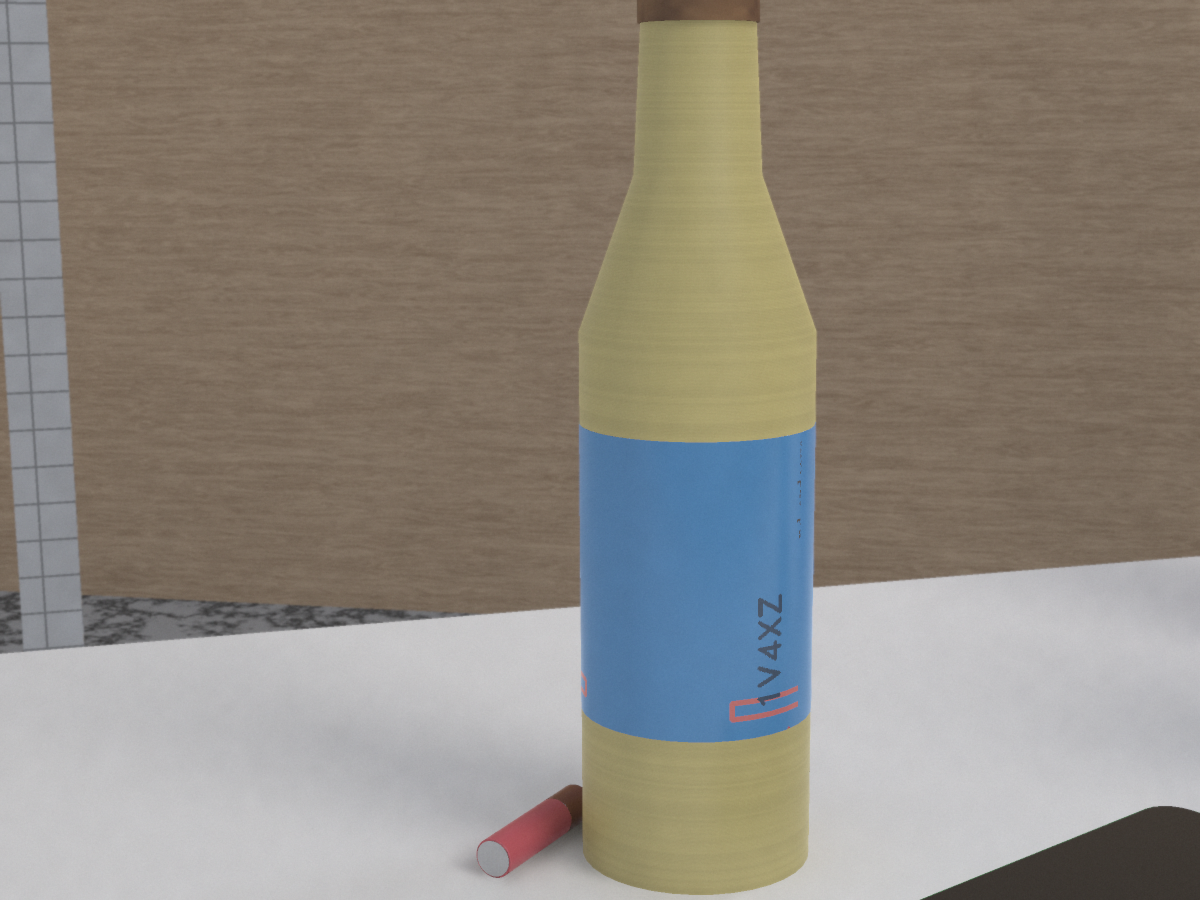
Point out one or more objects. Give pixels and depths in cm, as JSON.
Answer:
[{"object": "bottle", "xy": [697, 488], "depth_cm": 43.9}]

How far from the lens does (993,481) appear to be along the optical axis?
3366 mm

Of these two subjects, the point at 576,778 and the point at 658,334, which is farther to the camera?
the point at 576,778

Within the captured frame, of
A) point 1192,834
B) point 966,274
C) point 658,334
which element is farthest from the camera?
point 966,274

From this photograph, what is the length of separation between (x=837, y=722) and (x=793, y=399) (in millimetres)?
175

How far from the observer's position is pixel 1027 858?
0.459 m

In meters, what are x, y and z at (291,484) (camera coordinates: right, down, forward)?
(-0.611, 0.068, 3.633)

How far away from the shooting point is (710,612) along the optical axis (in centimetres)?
44.5

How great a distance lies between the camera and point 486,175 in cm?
344.5

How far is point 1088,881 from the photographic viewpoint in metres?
0.445

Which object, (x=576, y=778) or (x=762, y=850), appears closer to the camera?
(x=762, y=850)

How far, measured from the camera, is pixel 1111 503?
333.2 centimetres

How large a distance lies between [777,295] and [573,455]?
307.0 centimetres

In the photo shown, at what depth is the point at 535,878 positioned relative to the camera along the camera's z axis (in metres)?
0.469

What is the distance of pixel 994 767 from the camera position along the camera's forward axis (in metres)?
0.546

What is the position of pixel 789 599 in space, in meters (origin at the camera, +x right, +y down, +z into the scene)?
(0.047, 0.037, 0.454)

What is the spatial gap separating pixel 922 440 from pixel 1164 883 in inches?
116.98

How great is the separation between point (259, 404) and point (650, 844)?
3.235m
